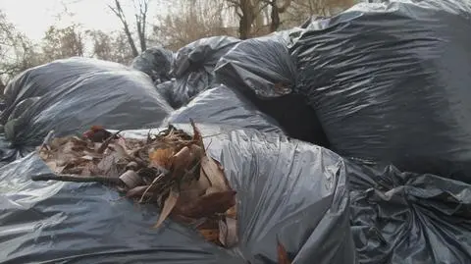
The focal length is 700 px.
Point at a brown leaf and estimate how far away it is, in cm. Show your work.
Pixel: (208, 204)
Edges: (177, 212), (235, 197)
Apparent span = √((235 − 177)² + (212 − 197)²) = 60 px
True span ≈ 9.8 cm
Distance from the camera = focal length × true span ÷ apparent span = 700 × 9.8 ÷ 60 = 114.3 cm
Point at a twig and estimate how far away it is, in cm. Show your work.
Pixel: (78, 179)
Edges: (31, 177), (122, 181)
Apparent span = √((122 − 31)² + (181 − 177)²) = 91 px
True span ≈ 15.2 cm
Distance from the camera = focal length × true span ÷ apparent span = 700 × 15.2 ÷ 91 = 116.9 cm
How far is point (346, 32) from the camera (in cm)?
184.2
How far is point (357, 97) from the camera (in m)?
1.812
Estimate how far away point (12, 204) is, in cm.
118.0
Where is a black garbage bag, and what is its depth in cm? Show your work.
Pixel: (224, 111)
Edges: (173, 112), (279, 125)
Apparent span = √((279 − 173)² + (125 − 112)²) = 107 px
True span ≈ 28.9 cm
Distance from the camera = focal length × true span ÷ apparent span = 700 × 28.9 ÷ 107 = 189.1 cm
